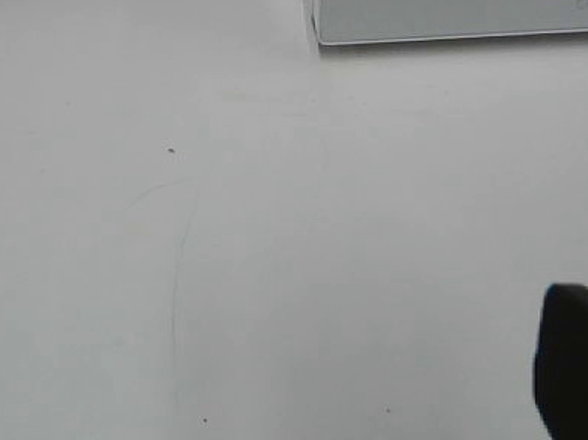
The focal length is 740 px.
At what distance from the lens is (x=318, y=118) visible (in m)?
0.496

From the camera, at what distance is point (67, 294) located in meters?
0.414

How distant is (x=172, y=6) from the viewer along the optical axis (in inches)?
22.60

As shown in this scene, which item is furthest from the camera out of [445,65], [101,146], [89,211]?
[445,65]

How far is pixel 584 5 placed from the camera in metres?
0.505

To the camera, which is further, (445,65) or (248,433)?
(445,65)

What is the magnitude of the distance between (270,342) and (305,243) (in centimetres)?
6.7

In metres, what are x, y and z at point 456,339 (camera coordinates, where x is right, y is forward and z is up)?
(0.083, 0.396, -0.061)

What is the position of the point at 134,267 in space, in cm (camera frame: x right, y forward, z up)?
(-9.1, 42.4, -2.7)

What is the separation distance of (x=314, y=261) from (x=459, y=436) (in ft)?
0.389

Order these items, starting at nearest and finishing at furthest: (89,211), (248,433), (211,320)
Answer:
(248,433)
(211,320)
(89,211)

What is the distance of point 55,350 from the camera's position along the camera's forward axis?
39.2cm

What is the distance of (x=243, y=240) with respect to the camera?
43.5cm

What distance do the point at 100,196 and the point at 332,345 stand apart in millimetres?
173

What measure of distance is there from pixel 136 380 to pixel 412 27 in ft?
0.973

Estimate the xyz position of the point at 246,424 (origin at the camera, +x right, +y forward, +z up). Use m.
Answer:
(-0.023, 0.368, -0.099)

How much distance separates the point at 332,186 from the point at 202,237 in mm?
87

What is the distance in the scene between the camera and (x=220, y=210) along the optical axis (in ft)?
1.474

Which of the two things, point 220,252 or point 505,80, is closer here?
point 220,252

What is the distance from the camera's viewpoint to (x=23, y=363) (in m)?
0.388

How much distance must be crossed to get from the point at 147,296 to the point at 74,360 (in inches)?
2.03

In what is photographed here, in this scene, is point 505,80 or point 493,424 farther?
point 505,80

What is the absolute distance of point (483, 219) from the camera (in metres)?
0.443
